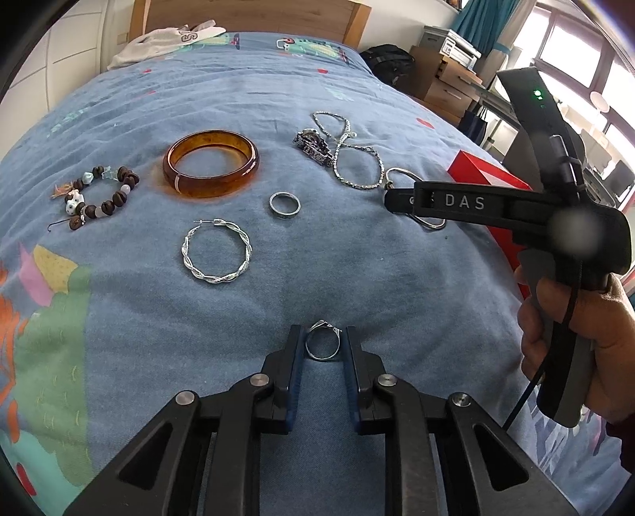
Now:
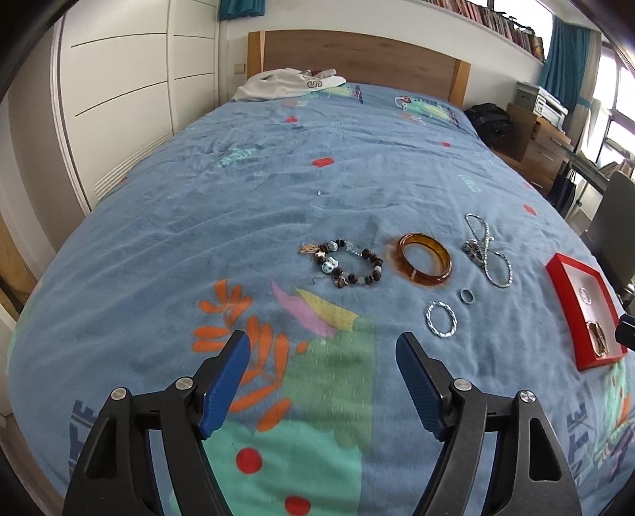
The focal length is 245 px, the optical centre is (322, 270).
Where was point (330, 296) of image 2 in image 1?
[58, 245]
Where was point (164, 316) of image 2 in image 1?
out of view
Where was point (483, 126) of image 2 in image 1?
[379, 65]
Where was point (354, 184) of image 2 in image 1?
[160, 106]
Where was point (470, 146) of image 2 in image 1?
[356, 74]
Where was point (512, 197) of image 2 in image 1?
[400, 110]
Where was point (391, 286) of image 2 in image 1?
[136, 210]
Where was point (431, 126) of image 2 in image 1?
[312, 60]
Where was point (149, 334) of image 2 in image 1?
out of view
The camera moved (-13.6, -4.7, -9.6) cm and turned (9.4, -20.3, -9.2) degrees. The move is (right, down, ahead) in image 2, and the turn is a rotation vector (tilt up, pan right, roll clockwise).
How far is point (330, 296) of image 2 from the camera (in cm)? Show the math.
Same point in image 1: (58, 245)
Lens distortion: too large to triangulate
Depth ≈ 23.8 cm
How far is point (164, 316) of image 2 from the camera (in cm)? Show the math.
Same point in image 1: out of view, so can't triangulate
Depth ≈ 21.0 cm
